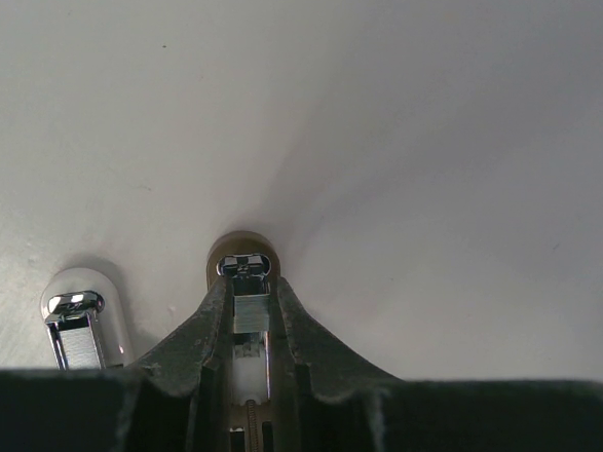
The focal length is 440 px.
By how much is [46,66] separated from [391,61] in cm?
11.4

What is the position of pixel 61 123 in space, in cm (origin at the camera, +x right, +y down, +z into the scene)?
(-8.0, -3.4, 13.9)

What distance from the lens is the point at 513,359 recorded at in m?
0.208

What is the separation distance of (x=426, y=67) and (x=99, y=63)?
111 mm

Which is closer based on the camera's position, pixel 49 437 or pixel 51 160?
pixel 49 437

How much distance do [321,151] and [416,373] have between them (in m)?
0.109

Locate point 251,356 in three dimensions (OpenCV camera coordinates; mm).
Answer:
(-18, 47, 156)

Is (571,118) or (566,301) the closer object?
(571,118)

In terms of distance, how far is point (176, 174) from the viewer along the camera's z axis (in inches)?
5.98

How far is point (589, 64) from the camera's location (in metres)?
0.172

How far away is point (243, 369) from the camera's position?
15.6 cm

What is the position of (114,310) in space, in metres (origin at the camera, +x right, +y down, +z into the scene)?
(-0.069, 0.031, 0.155)

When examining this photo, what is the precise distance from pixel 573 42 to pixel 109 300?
19.1 cm

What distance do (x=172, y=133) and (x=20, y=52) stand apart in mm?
52

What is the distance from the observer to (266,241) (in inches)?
6.45

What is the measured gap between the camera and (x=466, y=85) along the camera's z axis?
0.541ft

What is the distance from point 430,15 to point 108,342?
6.31 inches

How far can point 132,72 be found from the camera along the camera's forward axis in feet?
0.457

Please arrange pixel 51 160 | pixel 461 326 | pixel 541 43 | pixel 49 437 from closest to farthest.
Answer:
pixel 49 437 < pixel 51 160 < pixel 541 43 < pixel 461 326

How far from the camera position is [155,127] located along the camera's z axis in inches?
5.75

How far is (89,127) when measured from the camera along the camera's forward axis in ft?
0.464

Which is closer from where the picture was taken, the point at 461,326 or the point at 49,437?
the point at 49,437

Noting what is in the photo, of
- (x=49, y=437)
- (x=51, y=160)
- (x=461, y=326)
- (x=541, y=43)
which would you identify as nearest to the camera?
(x=49, y=437)
